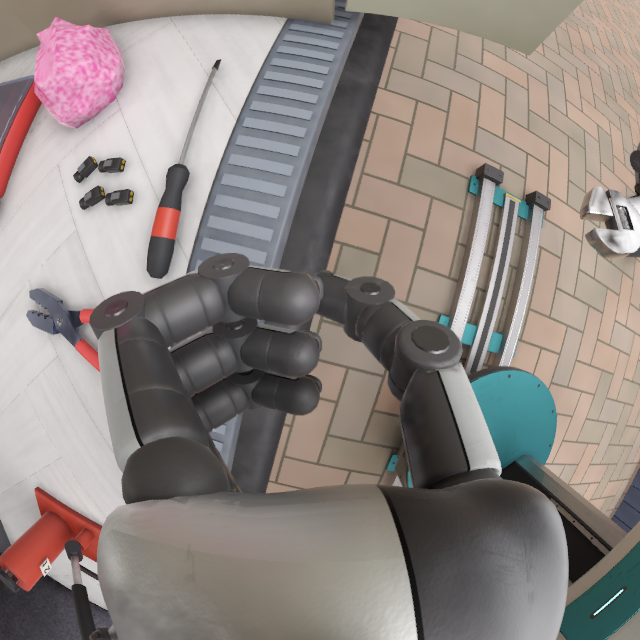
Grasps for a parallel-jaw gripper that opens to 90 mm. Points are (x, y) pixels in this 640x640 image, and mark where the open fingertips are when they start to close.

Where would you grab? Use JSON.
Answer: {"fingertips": [[110, 181], [116, 153]]}

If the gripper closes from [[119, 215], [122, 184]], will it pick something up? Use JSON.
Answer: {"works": true}

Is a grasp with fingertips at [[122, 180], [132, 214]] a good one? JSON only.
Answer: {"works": true}

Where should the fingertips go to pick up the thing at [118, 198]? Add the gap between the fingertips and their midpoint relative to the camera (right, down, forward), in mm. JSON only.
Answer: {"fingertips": [[119, 215], [123, 184]], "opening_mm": 38, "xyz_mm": [-229, -138, 285]}

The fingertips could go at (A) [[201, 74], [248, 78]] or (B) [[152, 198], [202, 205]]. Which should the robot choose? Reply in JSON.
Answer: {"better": "B", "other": "off_balance"}

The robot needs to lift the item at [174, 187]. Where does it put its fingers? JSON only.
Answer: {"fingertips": [[175, 156], [198, 157]]}

